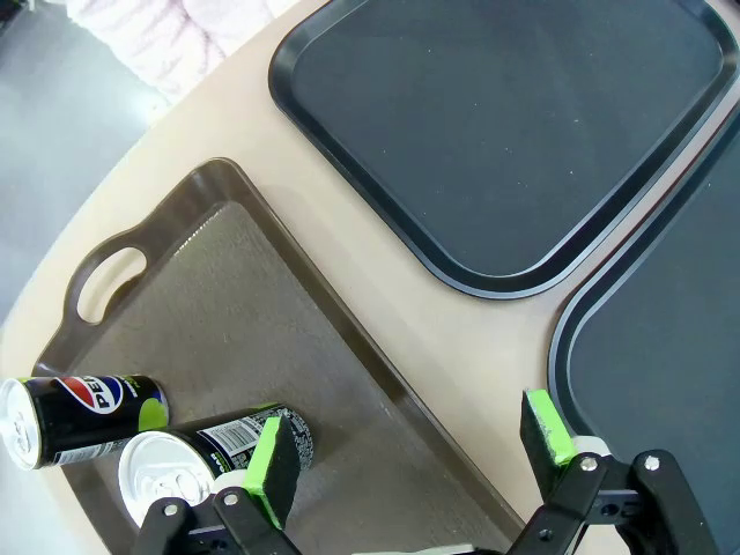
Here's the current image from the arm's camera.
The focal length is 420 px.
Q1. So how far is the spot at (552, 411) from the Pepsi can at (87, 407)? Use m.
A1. Close to 0.23 metres.

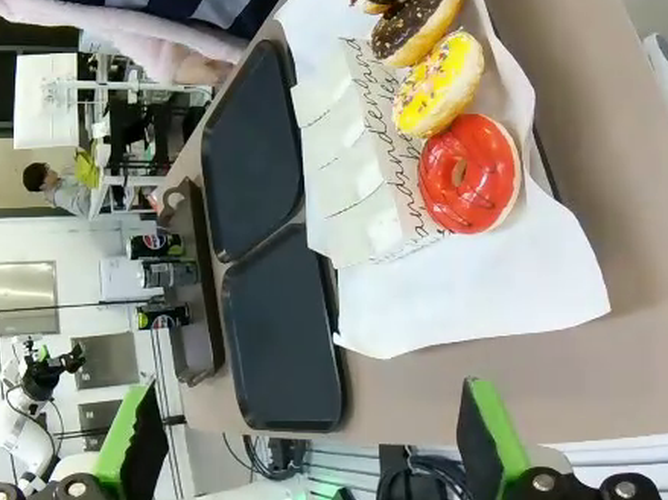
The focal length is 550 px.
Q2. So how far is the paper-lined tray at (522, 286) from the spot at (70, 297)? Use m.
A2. Close to 3.55 metres.

